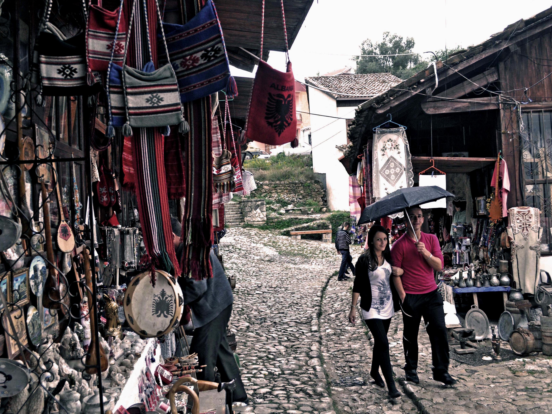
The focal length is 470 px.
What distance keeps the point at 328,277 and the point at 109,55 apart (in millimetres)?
12889

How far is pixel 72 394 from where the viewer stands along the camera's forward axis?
8.87ft

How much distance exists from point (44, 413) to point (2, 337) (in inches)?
18.9

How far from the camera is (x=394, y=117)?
8.97 meters

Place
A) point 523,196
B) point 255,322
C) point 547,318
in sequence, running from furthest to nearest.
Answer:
point 255,322
point 523,196
point 547,318

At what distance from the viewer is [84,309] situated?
3.63 metres

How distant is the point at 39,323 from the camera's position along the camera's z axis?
2.86 meters

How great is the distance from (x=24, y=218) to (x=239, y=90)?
19.7 feet

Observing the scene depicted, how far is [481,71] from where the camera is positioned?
8412 millimetres

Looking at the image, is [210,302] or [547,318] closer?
[210,302]

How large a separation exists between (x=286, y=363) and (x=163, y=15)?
537 cm

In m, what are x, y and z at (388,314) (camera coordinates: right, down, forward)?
(1.27, 1.22, 5.32)

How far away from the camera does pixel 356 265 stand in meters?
5.60

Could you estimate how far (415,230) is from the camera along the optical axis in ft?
18.4

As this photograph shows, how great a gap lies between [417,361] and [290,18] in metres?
4.26

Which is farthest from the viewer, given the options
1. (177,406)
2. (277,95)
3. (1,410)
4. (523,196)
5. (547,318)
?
(523,196)

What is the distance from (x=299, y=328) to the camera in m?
8.78

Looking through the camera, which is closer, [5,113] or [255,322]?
[5,113]

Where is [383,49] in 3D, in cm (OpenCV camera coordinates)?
(942, -1380, 4124)

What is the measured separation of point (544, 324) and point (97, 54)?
6467mm

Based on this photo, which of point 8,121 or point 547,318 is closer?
point 8,121

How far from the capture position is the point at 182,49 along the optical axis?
2.37 meters

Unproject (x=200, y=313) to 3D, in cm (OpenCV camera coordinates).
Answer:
(-73, 102, 454)
